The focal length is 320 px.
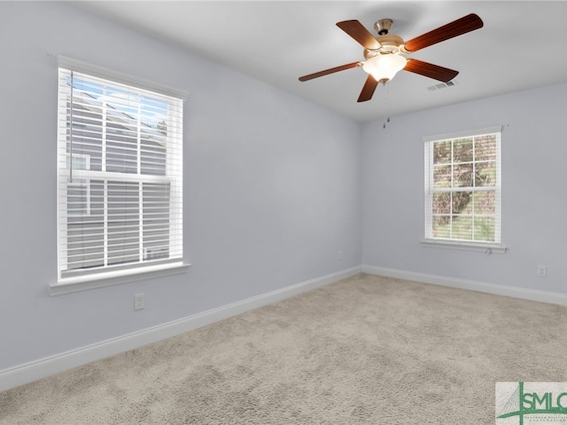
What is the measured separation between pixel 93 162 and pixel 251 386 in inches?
75.6

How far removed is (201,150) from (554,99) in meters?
4.02

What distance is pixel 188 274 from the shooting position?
2888 millimetres

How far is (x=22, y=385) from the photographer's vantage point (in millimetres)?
1986

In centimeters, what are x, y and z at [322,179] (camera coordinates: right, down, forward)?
(56, -48, 455)

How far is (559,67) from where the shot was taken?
10.6ft

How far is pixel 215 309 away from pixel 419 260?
3.17 metres

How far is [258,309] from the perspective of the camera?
3.48 m

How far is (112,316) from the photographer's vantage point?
7.88 ft

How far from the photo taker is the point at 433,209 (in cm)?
471

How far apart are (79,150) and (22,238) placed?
0.69 meters

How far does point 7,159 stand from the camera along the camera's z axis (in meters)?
1.95

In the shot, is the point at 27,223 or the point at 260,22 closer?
the point at 27,223

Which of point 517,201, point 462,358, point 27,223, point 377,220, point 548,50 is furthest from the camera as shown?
point 377,220

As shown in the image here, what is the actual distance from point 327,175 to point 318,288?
1620 mm

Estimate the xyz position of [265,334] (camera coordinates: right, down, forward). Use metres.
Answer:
(-0.17, 1.08, 2.81)

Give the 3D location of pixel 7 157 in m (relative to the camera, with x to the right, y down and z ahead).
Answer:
(-1.72, -0.34, 1.95)

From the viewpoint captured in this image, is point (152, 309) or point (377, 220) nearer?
point (152, 309)

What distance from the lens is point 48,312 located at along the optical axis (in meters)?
2.10

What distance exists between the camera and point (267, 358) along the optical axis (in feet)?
7.79

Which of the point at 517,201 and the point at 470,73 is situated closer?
the point at 470,73

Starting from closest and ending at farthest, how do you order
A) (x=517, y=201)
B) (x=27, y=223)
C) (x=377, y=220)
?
1. (x=27, y=223)
2. (x=517, y=201)
3. (x=377, y=220)

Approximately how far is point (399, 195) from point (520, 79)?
201 cm
